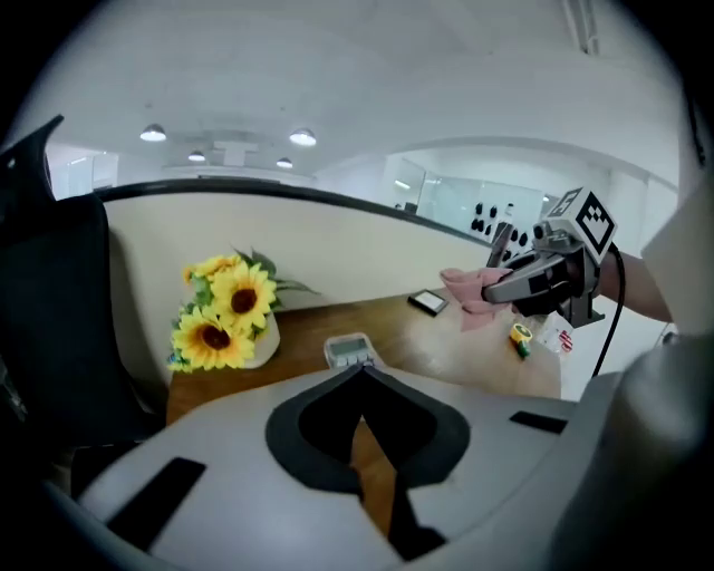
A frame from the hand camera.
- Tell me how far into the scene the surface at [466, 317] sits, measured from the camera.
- 7.7 in
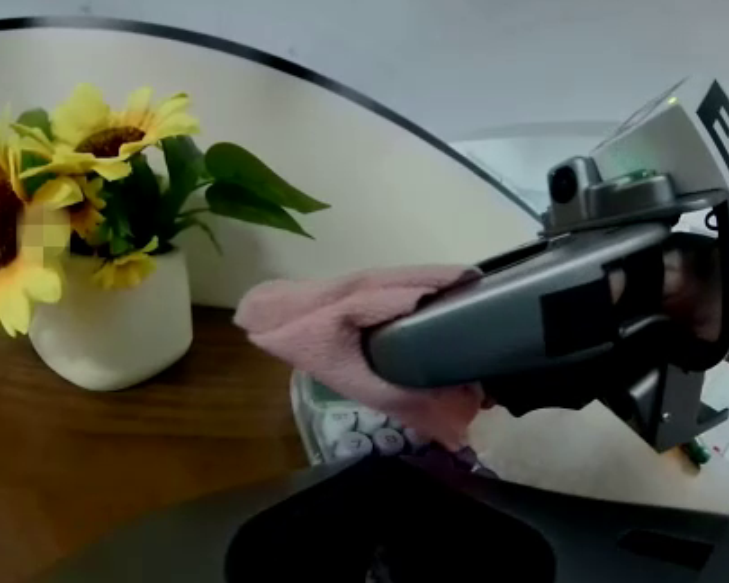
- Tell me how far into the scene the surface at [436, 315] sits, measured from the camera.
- 3.0 in
